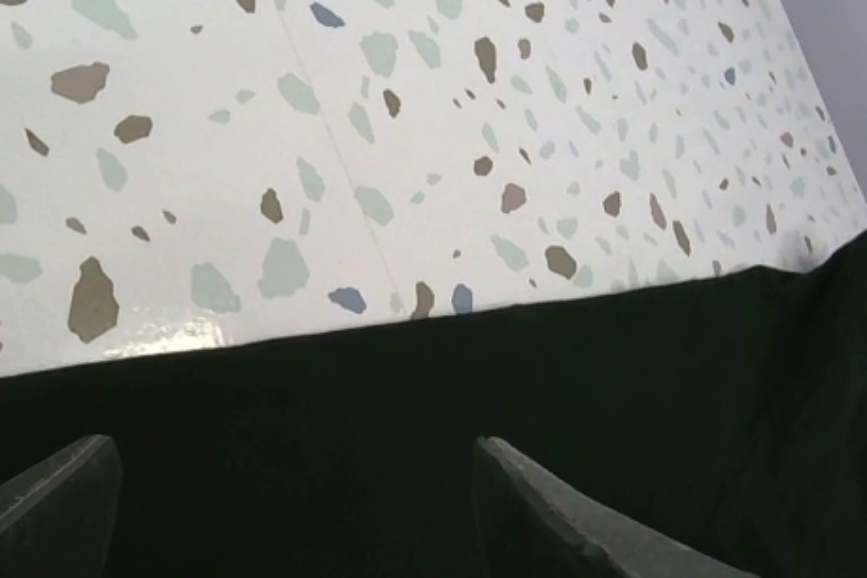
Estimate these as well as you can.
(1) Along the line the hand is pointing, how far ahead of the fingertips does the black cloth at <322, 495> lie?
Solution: 3.7 centimeters.
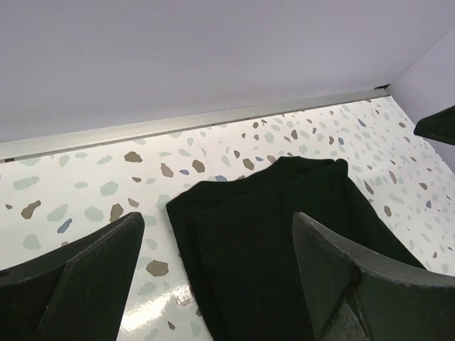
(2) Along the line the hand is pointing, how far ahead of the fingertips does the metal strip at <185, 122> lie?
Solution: 21.8 centimeters.
